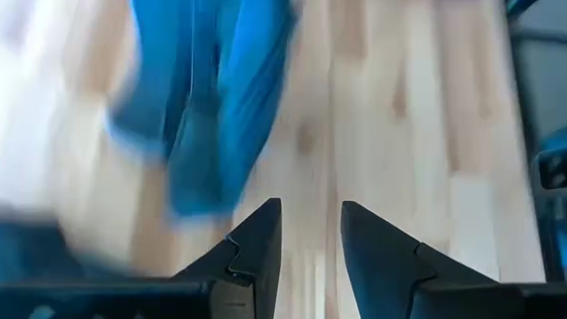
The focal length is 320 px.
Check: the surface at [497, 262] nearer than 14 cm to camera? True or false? False.
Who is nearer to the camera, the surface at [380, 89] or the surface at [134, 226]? surface at [134, 226]
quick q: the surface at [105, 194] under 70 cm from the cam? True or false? True.
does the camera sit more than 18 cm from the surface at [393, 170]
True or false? True.
